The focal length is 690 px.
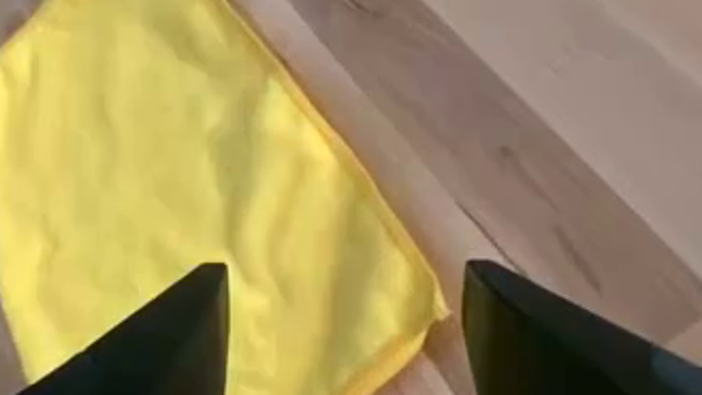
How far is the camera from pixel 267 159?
30.9 centimetres

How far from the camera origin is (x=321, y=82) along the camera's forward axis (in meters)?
0.307

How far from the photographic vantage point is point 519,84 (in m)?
0.269

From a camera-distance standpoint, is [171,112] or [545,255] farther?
[171,112]

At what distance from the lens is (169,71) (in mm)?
346

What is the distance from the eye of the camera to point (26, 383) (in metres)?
0.340

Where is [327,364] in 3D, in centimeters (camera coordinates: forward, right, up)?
(27.6, -1.0, -6.5)

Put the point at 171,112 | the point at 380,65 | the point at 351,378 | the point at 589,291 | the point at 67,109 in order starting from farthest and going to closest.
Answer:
the point at 67,109 → the point at 171,112 → the point at 380,65 → the point at 351,378 → the point at 589,291

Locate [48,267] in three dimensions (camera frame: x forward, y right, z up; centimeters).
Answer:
(35.2, -15.9, -3.7)

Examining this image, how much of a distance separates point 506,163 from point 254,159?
11.2 centimetres

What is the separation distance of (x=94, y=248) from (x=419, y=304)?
0.568 feet

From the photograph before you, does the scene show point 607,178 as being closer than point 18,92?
Yes

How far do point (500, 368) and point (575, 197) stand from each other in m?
0.171

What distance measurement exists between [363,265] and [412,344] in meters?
0.037

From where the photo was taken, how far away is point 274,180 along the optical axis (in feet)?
1.001

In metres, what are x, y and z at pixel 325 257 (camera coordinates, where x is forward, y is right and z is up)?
(0.287, -0.011, -0.024)

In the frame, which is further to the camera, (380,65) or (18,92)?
(18,92)

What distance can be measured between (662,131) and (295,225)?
0.470ft

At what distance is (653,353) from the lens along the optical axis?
78mm

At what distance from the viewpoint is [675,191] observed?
239 mm

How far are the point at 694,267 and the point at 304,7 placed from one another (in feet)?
0.633

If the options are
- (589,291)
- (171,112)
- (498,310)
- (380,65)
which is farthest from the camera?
(171,112)

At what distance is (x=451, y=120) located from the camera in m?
0.277
